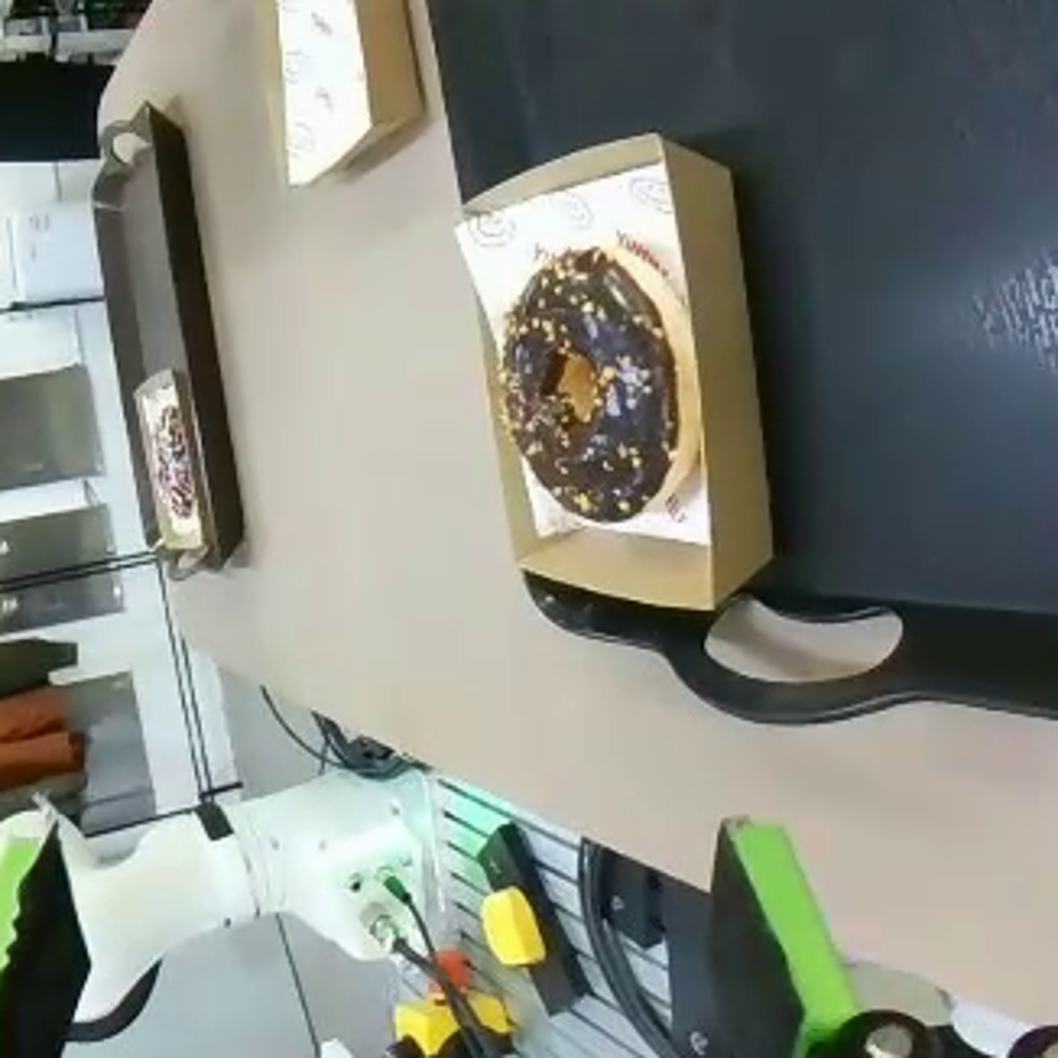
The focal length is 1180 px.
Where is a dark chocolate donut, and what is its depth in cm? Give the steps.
Location: (592, 387)
Opposite edges: (571, 251), (610, 521)
Size in the image = √((610 - 571)² + (521 - 251)²) = 273 px
Actual size ≈ 9.3 cm
Depth = focal length · actual size / size in the image = 1180 · 9.3 / 273 = 40.2 cm
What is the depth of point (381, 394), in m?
0.645
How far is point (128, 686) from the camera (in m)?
4.524
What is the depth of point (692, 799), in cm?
44.1
